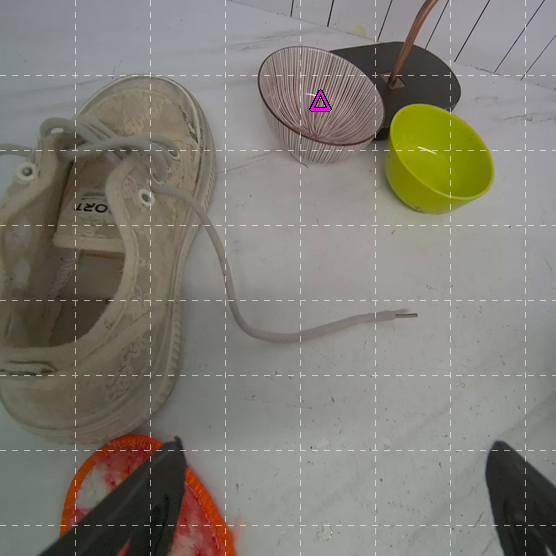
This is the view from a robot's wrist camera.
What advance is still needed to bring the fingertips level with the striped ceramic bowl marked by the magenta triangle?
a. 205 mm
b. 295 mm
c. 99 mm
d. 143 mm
b. 295 mm
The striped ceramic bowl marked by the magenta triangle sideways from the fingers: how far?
Left 3 mm
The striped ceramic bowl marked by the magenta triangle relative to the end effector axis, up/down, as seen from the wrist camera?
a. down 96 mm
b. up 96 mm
b. up 96 mm
